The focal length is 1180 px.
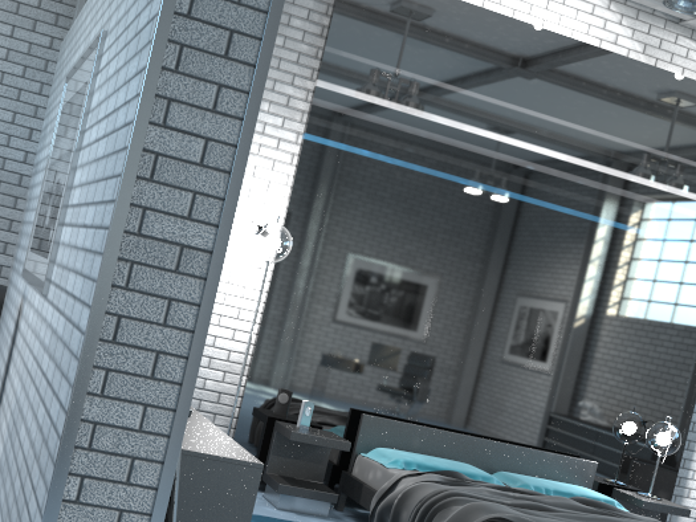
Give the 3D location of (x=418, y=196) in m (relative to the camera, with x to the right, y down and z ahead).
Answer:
(0.47, -0.43, 7.97)

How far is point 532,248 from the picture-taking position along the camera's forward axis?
8252 millimetres

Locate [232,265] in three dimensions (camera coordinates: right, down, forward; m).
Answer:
(-0.76, 0.03, 7.74)

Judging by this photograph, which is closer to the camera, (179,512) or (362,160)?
(179,512)

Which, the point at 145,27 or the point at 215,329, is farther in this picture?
the point at 215,329

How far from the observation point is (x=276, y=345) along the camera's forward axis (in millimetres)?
7693

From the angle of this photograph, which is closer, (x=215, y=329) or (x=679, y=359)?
(x=215, y=329)

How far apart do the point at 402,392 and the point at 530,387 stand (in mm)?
972

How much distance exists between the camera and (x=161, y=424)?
309cm

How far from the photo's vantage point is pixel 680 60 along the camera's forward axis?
28.7 ft

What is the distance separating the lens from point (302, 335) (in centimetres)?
775

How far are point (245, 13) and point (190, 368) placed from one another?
94 cm

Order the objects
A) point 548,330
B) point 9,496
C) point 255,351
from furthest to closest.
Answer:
1. point 548,330
2. point 255,351
3. point 9,496

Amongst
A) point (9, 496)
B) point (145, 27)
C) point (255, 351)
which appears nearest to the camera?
point (145, 27)

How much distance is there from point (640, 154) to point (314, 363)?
2.82m

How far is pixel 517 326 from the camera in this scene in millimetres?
8238

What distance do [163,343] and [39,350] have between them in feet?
4.30

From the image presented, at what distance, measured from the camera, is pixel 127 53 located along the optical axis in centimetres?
360

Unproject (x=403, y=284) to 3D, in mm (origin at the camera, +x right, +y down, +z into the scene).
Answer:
(376, 160, 7959)

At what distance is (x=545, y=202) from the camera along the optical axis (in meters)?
8.27

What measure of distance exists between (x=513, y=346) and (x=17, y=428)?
15.0 feet

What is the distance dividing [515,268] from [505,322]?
0.38 metres

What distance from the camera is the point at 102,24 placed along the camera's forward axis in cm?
472
